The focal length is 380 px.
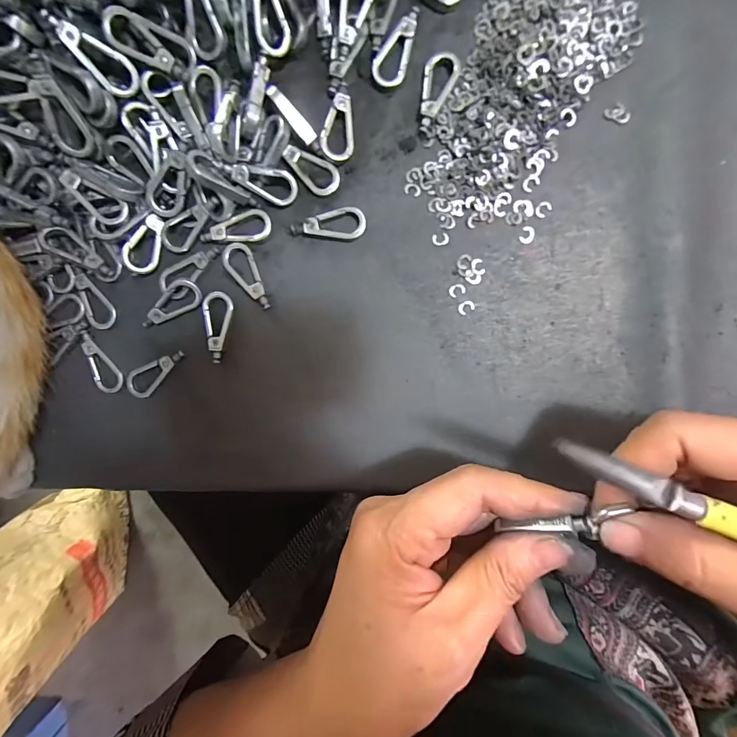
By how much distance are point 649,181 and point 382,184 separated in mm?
126

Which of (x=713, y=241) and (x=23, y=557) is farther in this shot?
(x=23, y=557)

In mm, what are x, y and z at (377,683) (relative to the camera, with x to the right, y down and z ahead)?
(3, 110, 132)

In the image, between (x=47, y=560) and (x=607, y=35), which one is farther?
(x=47, y=560)

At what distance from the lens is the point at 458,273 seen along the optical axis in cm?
19.2

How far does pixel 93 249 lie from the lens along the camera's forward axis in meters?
0.20

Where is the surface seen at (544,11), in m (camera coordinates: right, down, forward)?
(0.080, -0.163, 0.173)

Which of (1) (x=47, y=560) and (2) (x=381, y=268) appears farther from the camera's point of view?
(1) (x=47, y=560)

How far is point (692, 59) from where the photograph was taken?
0.570 feet

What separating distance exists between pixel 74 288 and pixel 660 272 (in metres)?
0.30

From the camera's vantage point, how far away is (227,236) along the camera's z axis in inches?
7.71

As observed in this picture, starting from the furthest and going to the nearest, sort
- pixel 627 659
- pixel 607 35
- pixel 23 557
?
1. pixel 23 557
2. pixel 627 659
3. pixel 607 35

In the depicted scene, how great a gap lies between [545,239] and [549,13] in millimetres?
99

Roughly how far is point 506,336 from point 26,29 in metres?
0.25

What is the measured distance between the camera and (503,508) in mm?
142

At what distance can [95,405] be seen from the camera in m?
0.21

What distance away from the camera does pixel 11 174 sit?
0.608 ft

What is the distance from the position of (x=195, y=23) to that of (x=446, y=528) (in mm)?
240

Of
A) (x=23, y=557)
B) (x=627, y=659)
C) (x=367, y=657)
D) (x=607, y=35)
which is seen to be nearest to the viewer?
(x=367, y=657)

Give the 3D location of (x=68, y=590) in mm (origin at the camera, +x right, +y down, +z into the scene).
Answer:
(-605, 448, 767)

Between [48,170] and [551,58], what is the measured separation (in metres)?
0.24

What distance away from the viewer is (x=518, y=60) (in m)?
0.17

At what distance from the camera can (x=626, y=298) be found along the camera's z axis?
0.18 meters
